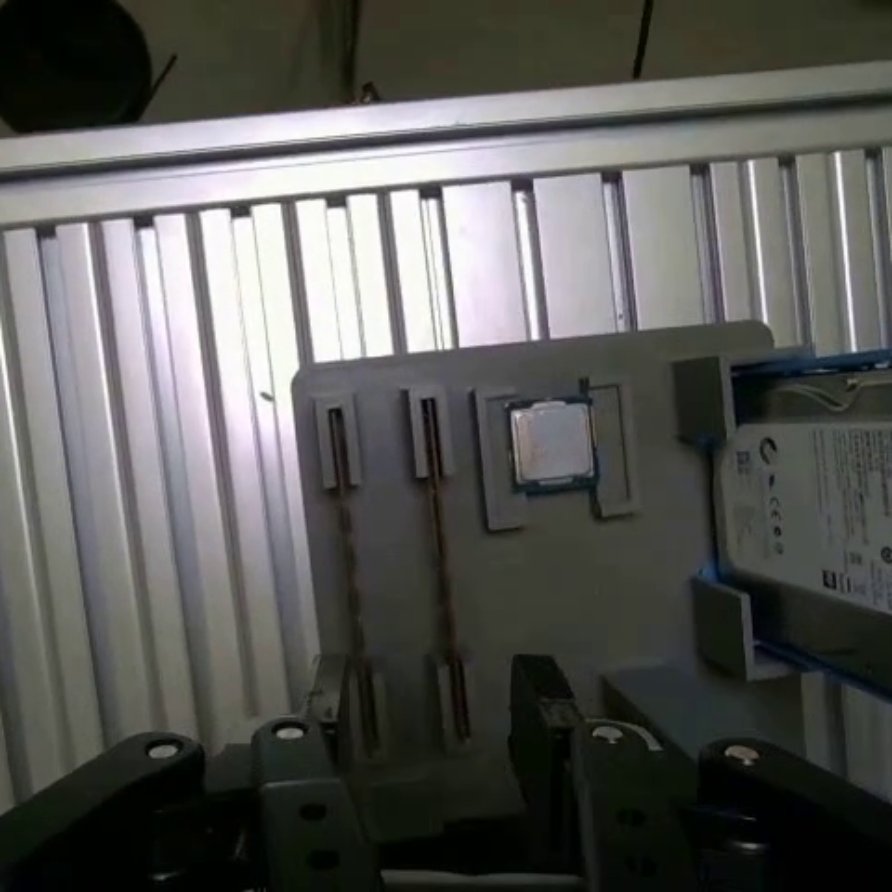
(1) Someone sees this photo directly on a screen. Which half, right or left, should they look at to find the part of the grey holder at (x=612, y=595)?
Solution: right
(2) If I poke the grey holder at (x=612, y=595) on its right side, will it slide toward the centre of the photo?
Solution: yes
